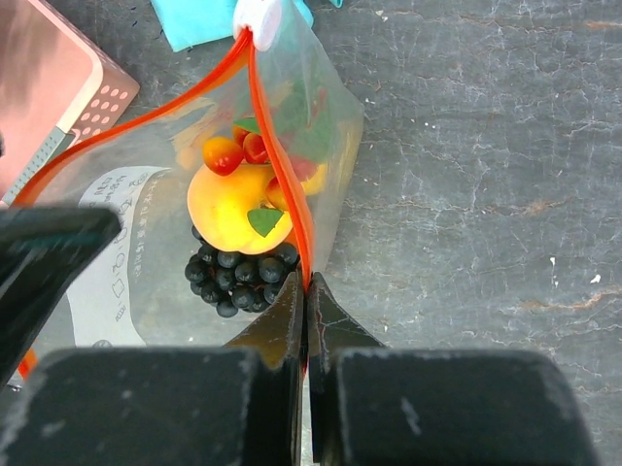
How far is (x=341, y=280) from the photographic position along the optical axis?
38.7 cm

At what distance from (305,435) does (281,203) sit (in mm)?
173

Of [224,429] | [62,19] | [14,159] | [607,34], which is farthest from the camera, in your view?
[14,159]

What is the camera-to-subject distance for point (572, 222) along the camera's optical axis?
36.7 centimetres

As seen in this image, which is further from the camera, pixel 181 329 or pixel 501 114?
pixel 181 329

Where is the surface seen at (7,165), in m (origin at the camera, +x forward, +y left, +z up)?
(0.386, 0.312, 0.071)

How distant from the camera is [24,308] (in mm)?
113

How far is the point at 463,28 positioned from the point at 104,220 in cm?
35.4

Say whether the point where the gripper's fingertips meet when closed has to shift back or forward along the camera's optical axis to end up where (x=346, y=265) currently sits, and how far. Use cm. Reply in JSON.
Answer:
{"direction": "forward", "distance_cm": 23.5}

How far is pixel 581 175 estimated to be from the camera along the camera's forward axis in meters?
0.36

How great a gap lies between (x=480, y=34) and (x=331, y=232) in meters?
0.23

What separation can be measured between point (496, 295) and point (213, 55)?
1.200 ft

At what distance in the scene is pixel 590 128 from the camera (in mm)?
353

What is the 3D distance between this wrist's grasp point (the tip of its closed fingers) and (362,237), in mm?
237

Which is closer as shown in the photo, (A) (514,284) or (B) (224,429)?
(B) (224,429)

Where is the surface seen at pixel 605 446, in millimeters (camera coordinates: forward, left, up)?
(400, -313, -225)

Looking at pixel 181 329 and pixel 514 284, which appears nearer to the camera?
pixel 514 284

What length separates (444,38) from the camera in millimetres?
347

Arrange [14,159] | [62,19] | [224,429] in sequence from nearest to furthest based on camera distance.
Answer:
[224,429], [62,19], [14,159]

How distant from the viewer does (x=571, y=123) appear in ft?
1.16

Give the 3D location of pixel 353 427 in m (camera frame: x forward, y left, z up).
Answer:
(0.031, -0.003, -0.016)

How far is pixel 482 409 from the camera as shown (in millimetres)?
31

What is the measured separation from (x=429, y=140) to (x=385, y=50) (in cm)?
9.3

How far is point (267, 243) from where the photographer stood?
10.55 inches

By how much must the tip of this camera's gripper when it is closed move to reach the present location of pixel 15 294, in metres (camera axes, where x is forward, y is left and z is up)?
(-0.042, 0.083, 0.000)

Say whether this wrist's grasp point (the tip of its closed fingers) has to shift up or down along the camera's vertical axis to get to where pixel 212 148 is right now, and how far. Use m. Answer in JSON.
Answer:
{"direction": "up", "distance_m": 0.067}

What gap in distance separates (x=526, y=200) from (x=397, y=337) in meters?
0.19
